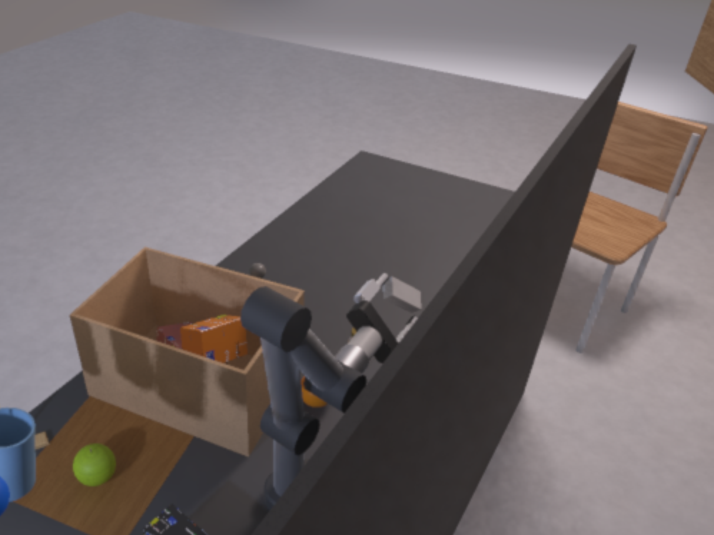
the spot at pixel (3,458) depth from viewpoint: 77.7 cm
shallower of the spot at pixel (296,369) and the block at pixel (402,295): The spot at pixel (296,369)
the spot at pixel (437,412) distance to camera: 109.5 cm
